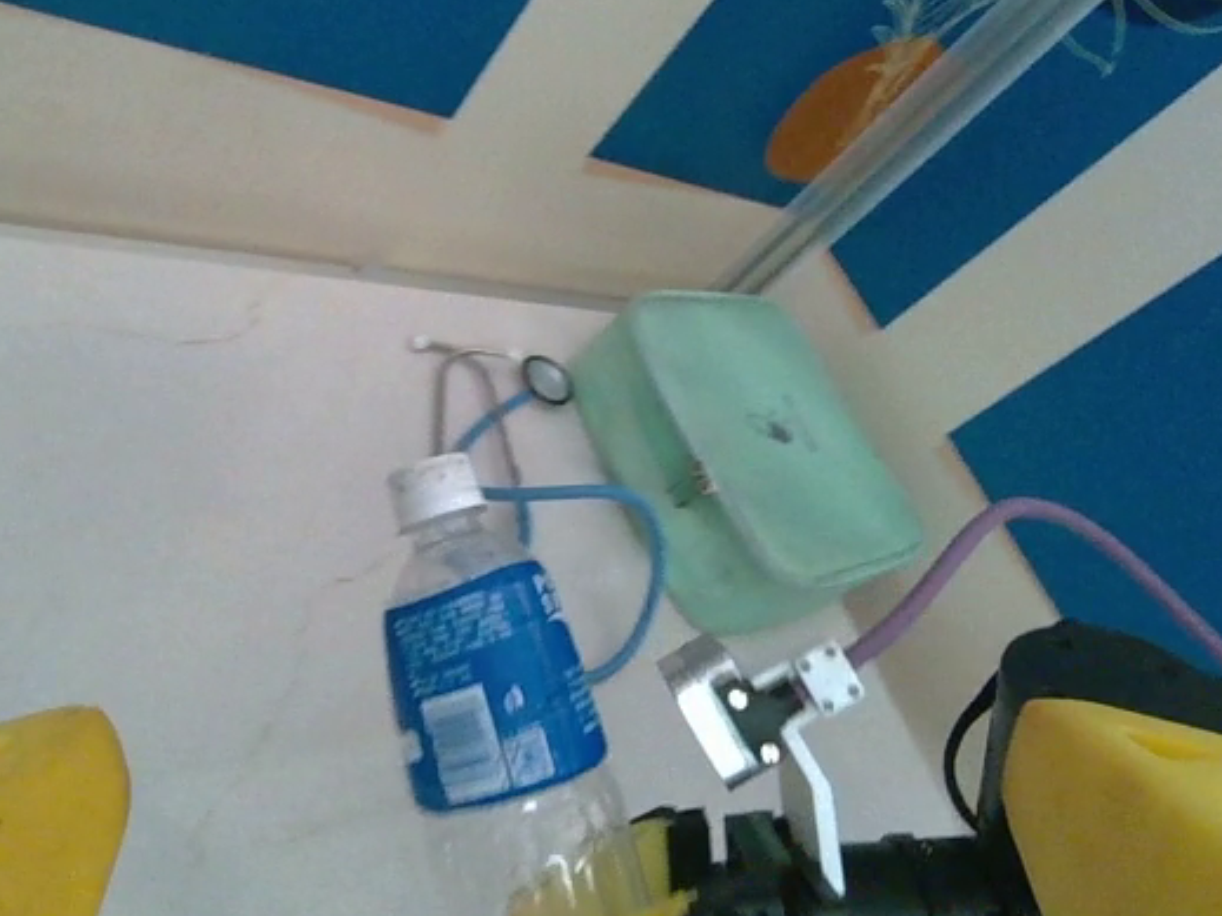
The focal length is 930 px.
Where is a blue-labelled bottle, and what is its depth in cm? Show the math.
Pixel: (502, 733)
Edge pixels: (401, 735), (584, 681)
Size in the image = sqrt((584 - 401)^2 + (735 - 681)^2) = 191 px
Actual size: about 5.9 cm
Distance = focal length * actual size / size in the image = 930 * 5.9 / 191 = 28.7 cm
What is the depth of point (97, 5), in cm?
46.4
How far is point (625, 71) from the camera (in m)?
0.64
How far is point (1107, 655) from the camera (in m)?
0.27
